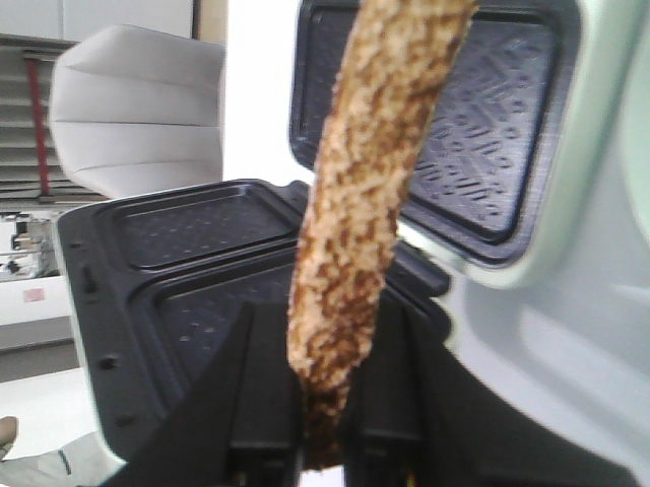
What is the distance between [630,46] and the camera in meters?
0.21

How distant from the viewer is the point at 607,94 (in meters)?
0.22

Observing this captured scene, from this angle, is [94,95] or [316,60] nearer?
[316,60]

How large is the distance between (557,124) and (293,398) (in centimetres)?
18.4

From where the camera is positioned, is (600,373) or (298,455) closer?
(298,455)

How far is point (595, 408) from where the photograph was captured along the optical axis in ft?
0.89

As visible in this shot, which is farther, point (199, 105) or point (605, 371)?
point (199, 105)

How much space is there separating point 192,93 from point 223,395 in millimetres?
1516

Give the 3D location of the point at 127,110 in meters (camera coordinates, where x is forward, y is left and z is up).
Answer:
(1.435, 0.568, 0.318)

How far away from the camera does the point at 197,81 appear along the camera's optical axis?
4.839 feet

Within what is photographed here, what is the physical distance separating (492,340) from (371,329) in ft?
0.88

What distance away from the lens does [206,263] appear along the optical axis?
29.4 centimetres

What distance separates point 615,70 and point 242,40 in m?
0.51

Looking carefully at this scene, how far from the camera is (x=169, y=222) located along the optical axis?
13.70 inches

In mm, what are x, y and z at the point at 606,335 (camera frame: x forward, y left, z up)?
(264, -147, -60)

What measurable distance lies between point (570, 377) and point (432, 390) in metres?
0.24

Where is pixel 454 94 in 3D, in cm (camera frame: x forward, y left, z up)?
(26.7, -6.9, 6.8)

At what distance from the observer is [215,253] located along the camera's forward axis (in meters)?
0.31

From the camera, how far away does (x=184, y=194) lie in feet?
1.29

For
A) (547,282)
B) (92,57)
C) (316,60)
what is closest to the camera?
(547,282)

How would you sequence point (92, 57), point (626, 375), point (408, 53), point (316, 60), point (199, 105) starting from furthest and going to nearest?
point (199, 105) > point (92, 57) > point (316, 60) > point (626, 375) > point (408, 53)

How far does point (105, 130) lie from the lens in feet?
4.70

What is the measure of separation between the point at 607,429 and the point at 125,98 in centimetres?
143.4
